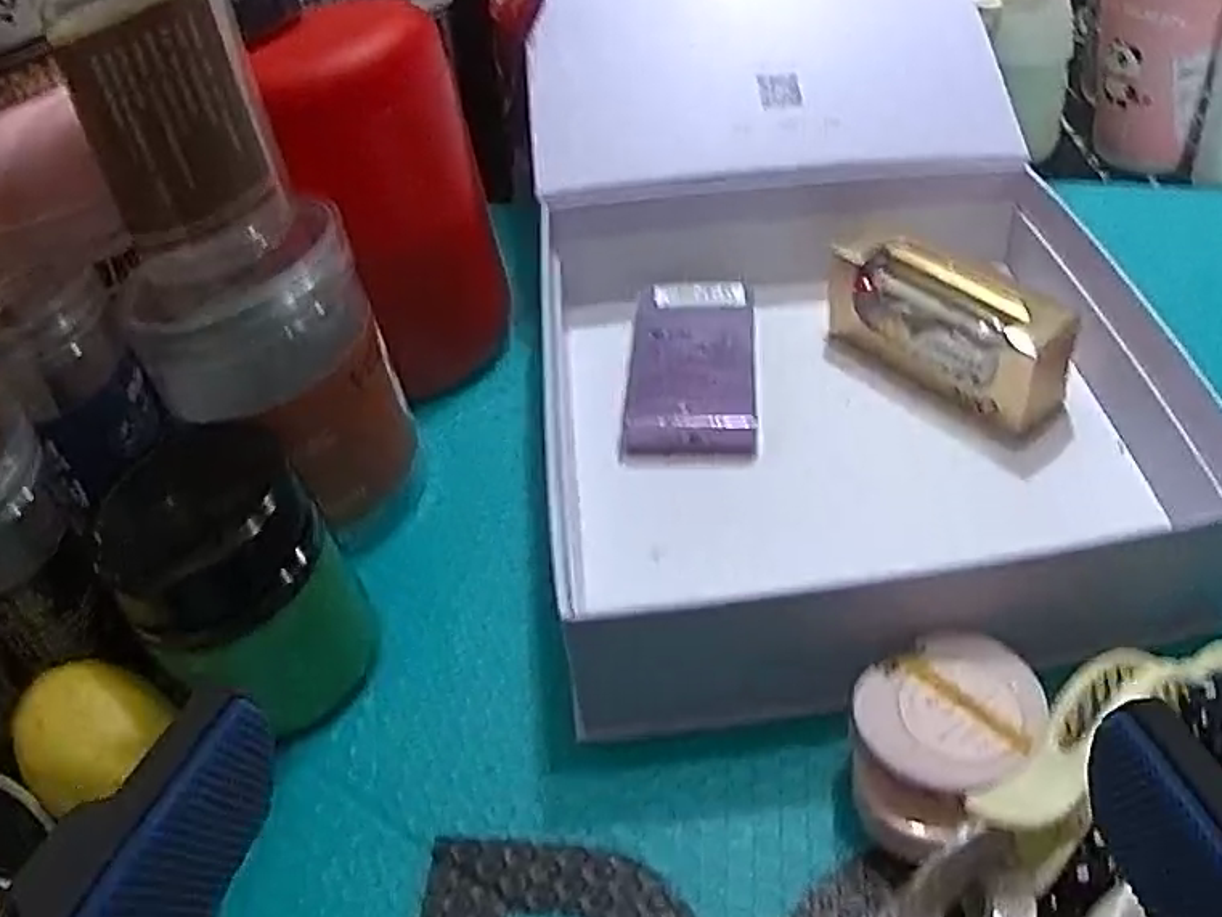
[request] Does a leftward nudge carry the gold carton seen at <956, 328> toward the centre or away from the centre of the image?
[reply] toward the centre
[request] Suppose a caption reads 'the red canister seen at <357, 89> appears on the right side of the lemon seen at <90, 718>'. Is the caption in error?
[reply] no
[request] If y coordinates were measured upward from the bottom edge of the photo, which of the green jar seen at <224, 567> or the red canister seen at <357, 89> would have the larger y?
[reply] the red canister
[request] Suppose this picture is shown in an ordinary, unmirrored preview. Does the lemon seen at <90, 718> appear on the left or right side of the red canister seen at <357, 89>?
[reply] left
[request] If this photo were rotated 360 degrees, which side would the green jar seen at <224, 567> be on, left or right?
[reply] left
